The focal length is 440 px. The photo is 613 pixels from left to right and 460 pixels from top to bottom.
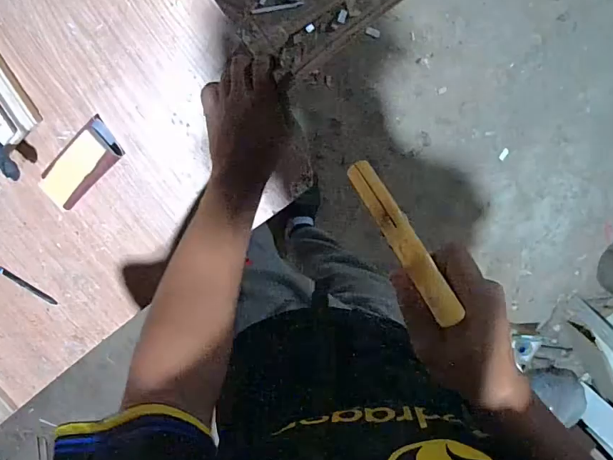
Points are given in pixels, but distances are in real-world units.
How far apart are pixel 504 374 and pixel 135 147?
454 mm

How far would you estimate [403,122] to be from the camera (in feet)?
4.21

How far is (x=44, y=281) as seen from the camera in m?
0.54

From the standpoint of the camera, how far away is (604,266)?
1551 mm

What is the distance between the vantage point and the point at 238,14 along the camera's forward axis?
110.5 centimetres

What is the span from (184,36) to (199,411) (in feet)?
1.26

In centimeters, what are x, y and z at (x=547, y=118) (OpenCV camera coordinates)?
(83.6, -40.0, 133.8)

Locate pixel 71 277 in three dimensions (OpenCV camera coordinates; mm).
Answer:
(-325, 63, 539)

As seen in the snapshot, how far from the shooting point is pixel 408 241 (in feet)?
1.00

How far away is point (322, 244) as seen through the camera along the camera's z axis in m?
1.20

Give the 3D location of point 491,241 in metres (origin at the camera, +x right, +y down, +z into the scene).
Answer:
(0.654, 0.041, 1.463)

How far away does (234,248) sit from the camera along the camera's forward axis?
1.327 ft

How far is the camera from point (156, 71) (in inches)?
18.19

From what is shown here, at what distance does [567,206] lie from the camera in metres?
1.47

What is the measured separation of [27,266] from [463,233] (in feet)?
4.26

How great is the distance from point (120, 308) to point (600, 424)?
2.10 m
